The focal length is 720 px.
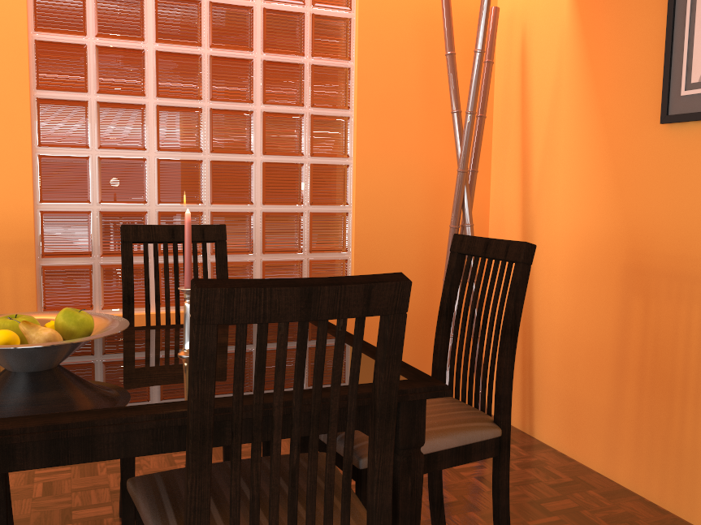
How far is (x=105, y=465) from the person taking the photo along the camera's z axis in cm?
235

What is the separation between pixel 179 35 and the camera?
241 cm

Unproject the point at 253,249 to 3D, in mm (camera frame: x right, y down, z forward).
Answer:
(-346, -46, 2574)

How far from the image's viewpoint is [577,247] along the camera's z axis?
94.3 inches

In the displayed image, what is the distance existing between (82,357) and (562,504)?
1.43m

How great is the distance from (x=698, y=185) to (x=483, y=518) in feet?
3.57

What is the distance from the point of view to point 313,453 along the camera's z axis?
97 cm

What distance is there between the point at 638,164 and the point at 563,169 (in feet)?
1.16

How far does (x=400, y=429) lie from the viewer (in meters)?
1.25

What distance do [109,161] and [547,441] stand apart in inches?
70.7

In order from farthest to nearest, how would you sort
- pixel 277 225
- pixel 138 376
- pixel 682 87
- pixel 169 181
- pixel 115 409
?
pixel 277 225, pixel 169 181, pixel 682 87, pixel 138 376, pixel 115 409

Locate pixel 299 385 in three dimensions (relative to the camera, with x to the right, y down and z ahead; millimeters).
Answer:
(-66, 159, 930)

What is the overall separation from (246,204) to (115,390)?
1.43 meters

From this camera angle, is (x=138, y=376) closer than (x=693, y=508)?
Yes

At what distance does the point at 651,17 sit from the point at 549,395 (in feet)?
4.25

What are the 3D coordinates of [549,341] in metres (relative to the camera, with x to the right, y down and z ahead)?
(0.71, 0.28, 2.55)

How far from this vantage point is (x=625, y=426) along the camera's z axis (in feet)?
7.23

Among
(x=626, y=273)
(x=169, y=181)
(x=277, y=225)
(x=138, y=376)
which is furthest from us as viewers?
(x=277, y=225)

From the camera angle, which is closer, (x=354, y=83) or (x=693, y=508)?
(x=693, y=508)

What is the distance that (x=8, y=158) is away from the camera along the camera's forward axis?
225cm

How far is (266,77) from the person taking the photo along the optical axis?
2.54 metres

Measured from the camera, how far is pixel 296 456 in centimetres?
96

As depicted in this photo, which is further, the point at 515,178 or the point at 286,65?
the point at 515,178
